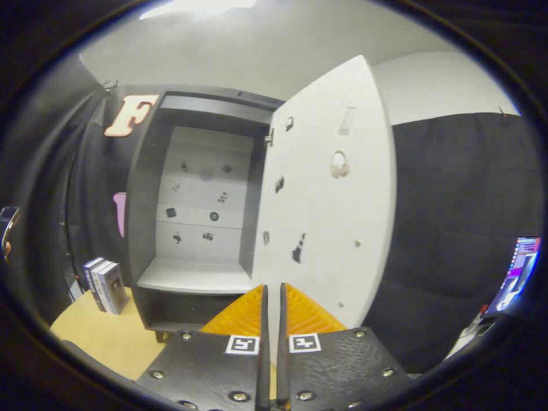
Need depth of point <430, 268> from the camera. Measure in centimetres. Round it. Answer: 66 centimetres
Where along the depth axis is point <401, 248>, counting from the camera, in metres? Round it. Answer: 0.83 metres
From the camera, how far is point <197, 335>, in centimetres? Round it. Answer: 6 centimetres
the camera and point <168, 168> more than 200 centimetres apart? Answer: no
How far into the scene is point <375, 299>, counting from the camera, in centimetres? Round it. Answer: 86 centimetres
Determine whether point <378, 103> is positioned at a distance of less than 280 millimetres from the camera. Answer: yes
